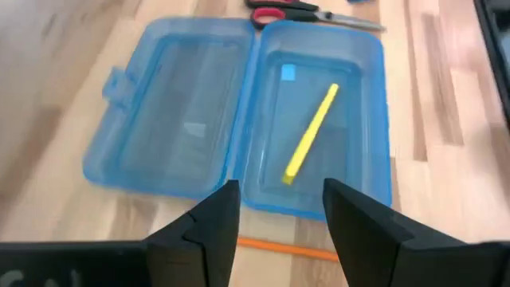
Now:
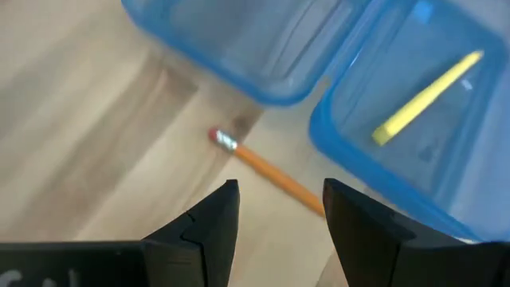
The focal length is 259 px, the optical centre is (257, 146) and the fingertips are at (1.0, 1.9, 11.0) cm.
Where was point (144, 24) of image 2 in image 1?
[106, 182]
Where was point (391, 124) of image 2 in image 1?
[290, 168]
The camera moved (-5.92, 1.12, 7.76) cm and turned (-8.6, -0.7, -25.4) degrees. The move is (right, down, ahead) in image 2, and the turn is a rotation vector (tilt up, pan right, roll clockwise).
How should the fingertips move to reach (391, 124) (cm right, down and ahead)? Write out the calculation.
In image 1: (290, 168)
Lens distortion: small
With the camera's turn undone = (290, 168) rotated by (8.6, 0.7, 25.4) degrees = (289, 143)
Parallax in x = 289 - 391 = -102 px
Pixels from centre = 289 - 257 = 32 px
Depth = (focal length * move right - pixels from centre * move ahead) / parallax = (259 * (-5.92) - 32 * 7.76) / (-102) = (-1533.28 - 248.32) / (-102) = -1781.6 / (-102) = 17.5 cm
Right of the camera = (x - centre x) * depth / focal length = (391 - 257) * 17.5 / 259 = 9.1 cm
Down from the camera = (y - centre y) * depth / focal length = (124 - 146) * 17.5 / 259 = -1.5 cm
From the fingertips = (right, down, depth) - fingertips = (9.1, -1.5, 17.5) - (1.0, 1.9, 11.0) = (8.1, -3.4, 6.5) cm
Would closing now pinch that exact spot? no
